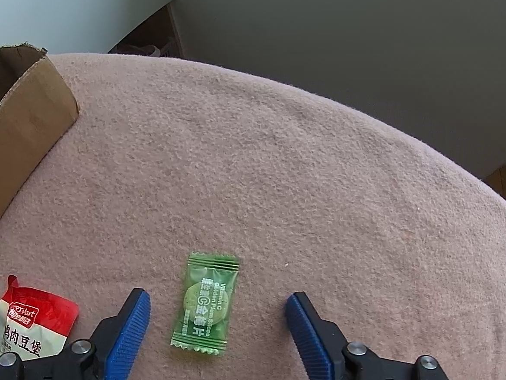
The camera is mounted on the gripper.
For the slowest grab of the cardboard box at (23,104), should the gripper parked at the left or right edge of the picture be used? right
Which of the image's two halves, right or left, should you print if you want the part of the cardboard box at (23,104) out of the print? right
